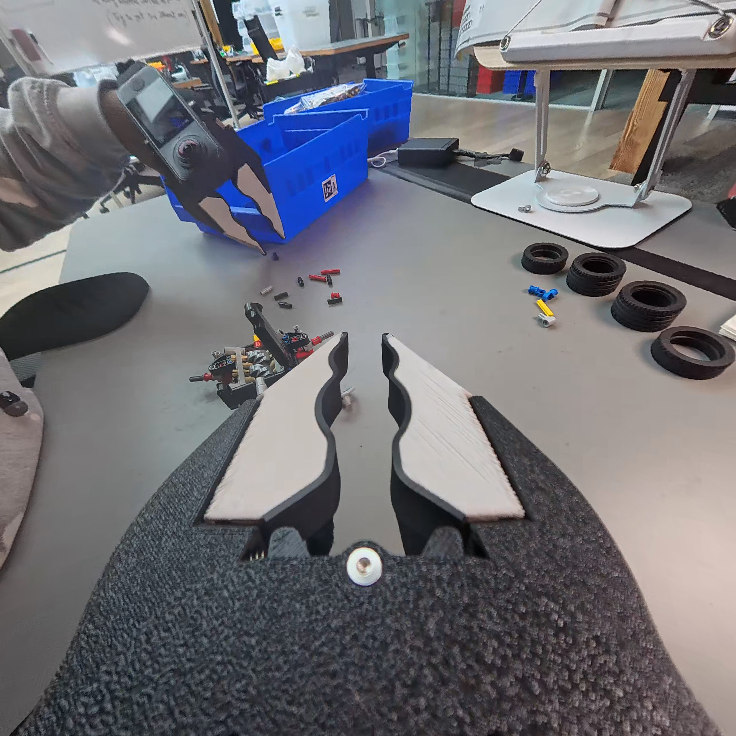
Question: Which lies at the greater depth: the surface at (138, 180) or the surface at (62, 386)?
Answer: the surface at (138, 180)

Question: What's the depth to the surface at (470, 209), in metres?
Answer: about 0.449m

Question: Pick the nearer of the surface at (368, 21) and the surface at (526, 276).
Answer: the surface at (526, 276)

